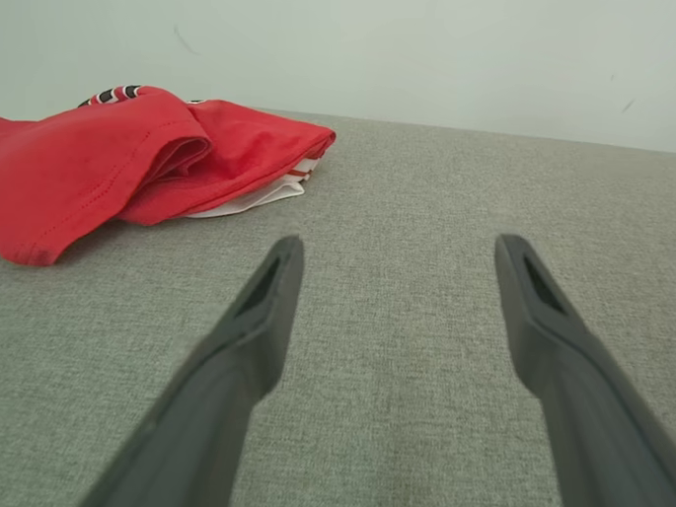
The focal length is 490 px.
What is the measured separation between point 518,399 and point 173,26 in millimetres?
578

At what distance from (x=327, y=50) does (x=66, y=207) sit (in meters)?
0.407

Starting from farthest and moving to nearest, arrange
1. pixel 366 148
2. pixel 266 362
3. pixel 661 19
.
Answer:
pixel 661 19 → pixel 366 148 → pixel 266 362

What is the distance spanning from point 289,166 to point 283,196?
24mm

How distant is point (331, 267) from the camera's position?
257 mm

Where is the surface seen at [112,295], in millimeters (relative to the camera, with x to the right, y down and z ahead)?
(-106, 19, 244)

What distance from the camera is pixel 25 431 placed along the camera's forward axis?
0.195 m

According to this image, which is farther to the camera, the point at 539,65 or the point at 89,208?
the point at 539,65

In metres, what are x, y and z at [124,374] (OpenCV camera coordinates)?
(-0.086, 0.049, 0.212)

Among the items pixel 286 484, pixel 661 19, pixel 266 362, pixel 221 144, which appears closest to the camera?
pixel 266 362

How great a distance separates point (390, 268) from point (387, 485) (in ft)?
0.353

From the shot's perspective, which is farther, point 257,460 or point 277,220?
point 277,220

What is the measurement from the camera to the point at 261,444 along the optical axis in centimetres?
19.0

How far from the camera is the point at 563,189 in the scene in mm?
329

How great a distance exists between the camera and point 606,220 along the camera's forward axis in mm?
296

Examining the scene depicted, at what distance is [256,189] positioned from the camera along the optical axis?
28.2 centimetres

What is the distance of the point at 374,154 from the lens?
367 millimetres

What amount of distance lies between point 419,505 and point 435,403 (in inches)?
1.50

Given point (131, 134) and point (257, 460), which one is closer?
point (257, 460)

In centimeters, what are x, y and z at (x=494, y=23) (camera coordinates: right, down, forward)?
(18.2, -27.1, 52.9)

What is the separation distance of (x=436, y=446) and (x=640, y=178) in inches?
11.54

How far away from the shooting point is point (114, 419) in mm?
198

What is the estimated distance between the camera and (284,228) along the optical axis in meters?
0.282
